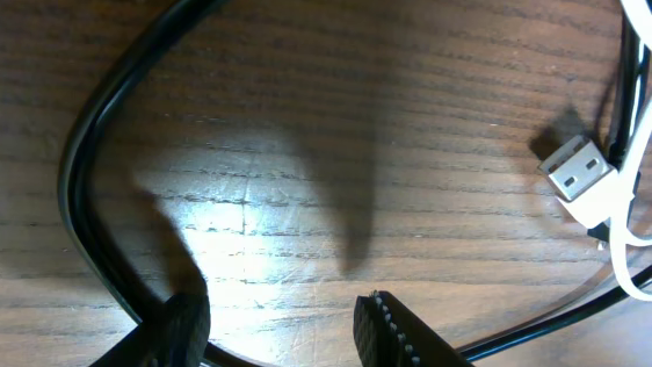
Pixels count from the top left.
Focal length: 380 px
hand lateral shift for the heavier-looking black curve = 0.5 inches to the left.
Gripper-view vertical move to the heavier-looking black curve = Up.
